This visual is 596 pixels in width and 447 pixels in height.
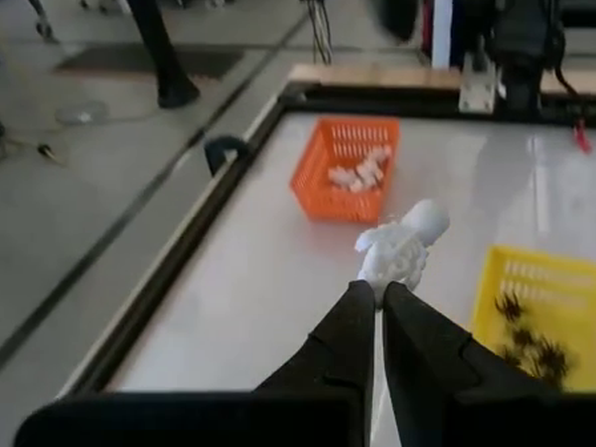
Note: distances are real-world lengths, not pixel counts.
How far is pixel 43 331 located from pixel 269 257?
57.89 inches

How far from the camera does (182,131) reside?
2561 mm

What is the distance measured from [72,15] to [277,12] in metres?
2.10

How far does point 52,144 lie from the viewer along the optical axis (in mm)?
2642

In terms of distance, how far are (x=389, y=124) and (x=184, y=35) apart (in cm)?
360.4

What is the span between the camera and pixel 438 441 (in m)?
0.06

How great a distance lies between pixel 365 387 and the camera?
0.06 m

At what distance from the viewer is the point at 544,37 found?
50.0 centimetres

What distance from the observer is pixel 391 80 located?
0.74m

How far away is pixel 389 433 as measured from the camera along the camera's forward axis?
33.7cm

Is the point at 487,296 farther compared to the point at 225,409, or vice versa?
the point at 487,296

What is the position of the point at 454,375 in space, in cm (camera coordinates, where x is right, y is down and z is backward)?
(2.3, 2.2, -6.0)

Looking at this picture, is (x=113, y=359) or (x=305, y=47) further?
(x=305, y=47)

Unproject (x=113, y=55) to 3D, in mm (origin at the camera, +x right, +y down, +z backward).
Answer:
(-1448, -1332, -3551)

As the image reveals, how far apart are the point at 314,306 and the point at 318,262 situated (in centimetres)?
5.8

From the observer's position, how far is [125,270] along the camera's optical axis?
178.0 centimetres

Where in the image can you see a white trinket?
[401, 242]

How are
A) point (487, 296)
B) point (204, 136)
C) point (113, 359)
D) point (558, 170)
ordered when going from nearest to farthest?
point (487, 296), point (113, 359), point (558, 170), point (204, 136)
